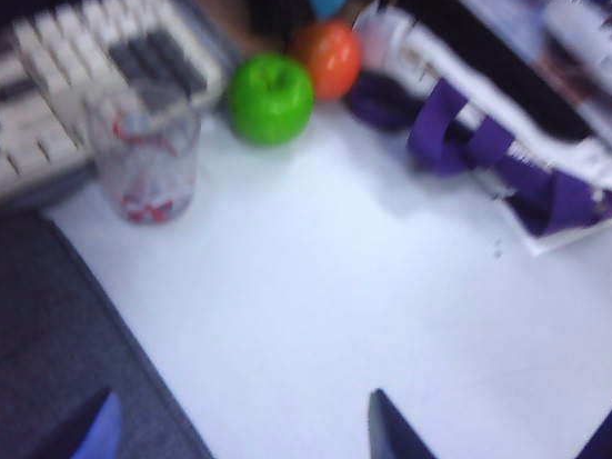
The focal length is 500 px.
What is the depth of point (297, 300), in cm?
41.1
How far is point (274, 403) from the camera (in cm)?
36.6
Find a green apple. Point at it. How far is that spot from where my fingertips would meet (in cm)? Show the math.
Where the fingertips would meet: pixel (241, 396), depth ≈ 9.5 cm
Green apple: pixel (272, 87), depth ≈ 44.1 cm
Forward = object depth - fingertip depth = 44.1 - 9.5 = 34.6 cm
Right of the fingertips ≈ -0.6 cm
Down from the fingertips ≈ -13.1 cm
Distance = sqrt(forward^2 + right^2 + down^2) = sqrt(34.6^2 + (-0.6)^2 + (-13.1)^2) = 37.0 cm
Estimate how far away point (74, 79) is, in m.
0.428
